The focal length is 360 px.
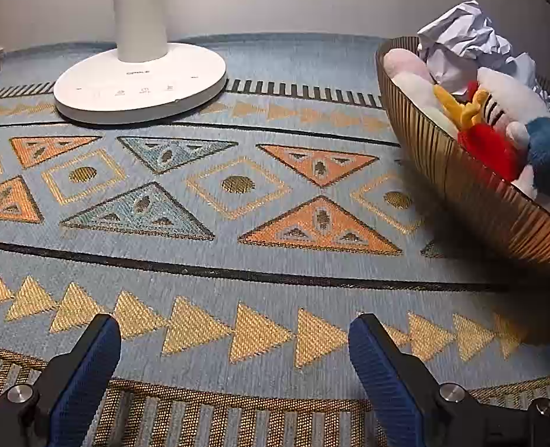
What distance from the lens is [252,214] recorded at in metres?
0.198

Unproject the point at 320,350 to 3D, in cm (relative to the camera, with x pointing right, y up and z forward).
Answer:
(2.0, -5.3, 14.6)

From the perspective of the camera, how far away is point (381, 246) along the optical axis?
19.1cm

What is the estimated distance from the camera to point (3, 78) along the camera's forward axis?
1.044 ft

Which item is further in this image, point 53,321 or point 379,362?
point 53,321

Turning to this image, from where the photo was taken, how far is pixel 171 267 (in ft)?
0.549

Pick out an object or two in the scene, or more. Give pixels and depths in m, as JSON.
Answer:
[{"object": "ribbed golden bowl", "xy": [515, 218], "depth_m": 0.127}]

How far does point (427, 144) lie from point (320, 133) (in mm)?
120

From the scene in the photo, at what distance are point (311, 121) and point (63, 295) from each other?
0.711 ft

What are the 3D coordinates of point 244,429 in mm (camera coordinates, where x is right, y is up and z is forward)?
(-9, -77, 118)

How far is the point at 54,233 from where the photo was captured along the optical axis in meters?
0.171

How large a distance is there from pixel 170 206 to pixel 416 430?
0.551ft

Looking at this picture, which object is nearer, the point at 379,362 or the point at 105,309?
the point at 379,362

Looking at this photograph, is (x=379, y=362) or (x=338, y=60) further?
(x=338, y=60)

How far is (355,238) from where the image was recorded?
194mm

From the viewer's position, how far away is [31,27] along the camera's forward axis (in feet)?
1.077

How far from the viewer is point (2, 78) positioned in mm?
320

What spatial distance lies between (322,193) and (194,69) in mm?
171
